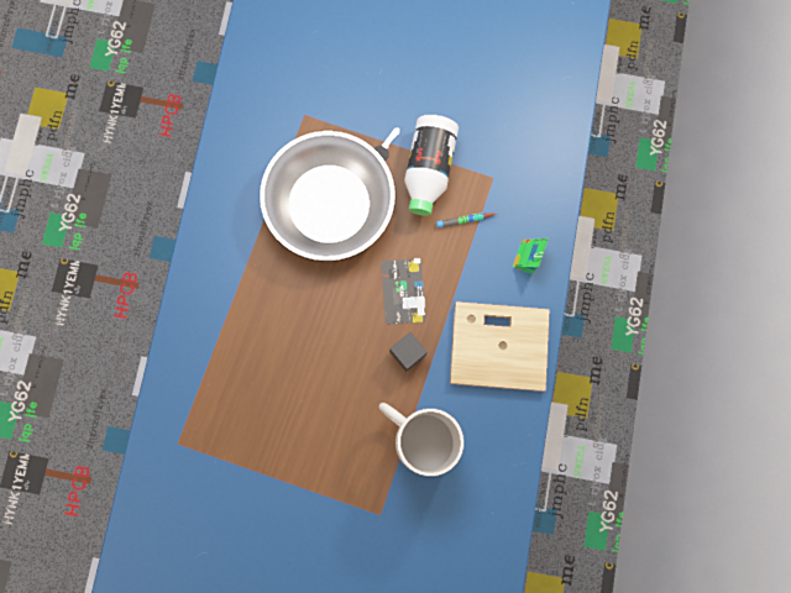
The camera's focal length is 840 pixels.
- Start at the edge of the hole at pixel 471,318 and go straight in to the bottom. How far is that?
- ~0.3 inches
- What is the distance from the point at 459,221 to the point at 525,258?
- ~4.0 inches
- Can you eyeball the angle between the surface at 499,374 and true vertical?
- ~90 deg
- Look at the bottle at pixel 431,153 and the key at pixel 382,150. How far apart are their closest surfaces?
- ~1.1 inches
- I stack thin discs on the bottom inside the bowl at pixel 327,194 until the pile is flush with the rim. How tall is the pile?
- ~1.6 inches
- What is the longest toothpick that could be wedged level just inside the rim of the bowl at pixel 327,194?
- ~6.6 inches
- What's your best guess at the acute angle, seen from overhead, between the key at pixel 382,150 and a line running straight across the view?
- ~56 deg
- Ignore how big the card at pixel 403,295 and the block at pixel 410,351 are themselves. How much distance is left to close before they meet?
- ~0.7 inches
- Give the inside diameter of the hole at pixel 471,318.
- ~0.5 inches
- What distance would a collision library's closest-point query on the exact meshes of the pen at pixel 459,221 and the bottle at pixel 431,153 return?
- ~0.7 inches
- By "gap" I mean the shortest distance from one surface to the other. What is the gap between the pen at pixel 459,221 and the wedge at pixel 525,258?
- ~1.9 inches
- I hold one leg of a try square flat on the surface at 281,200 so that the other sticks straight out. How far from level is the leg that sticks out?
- ~56 deg
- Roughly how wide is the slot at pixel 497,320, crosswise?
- ~0.6 inches
